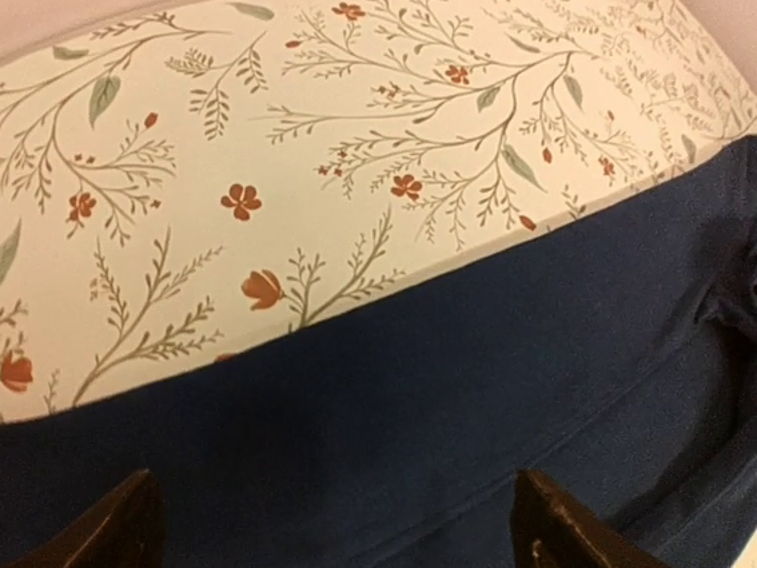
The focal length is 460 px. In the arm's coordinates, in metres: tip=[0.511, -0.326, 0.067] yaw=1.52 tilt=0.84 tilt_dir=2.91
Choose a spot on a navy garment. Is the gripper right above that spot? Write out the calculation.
Navy garment: at (342, 459)
Spot straight below the gripper: (306, 478)
Error right in the image: about 0.013 m
Error up in the image: about 0.007 m
Image right, in the arm's axes = (cos(yaw), sin(yaw)) = (cos(1.52), sin(1.52)) = (0.051, 0.999)
Image up, in the arm's axes = (-sin(yaw), cos(yaw)) = (-0.999, 0.051)
Move = error right * image right + error up * image up = 0.013 * (0.051, 0.999) + 0.007 * (-0.999, 0.051) = (-0.006, 0.013) m
New position = tip + move = (0.511, -0.326) + (-0.006, 0.013) = (0.505, -0.313) m
Length of the move = sqrt((-0.006)^2 + 0.013^2) = 0.014 m
Lined up (within 0.02 m)? 0.014 < 0.02, so yes
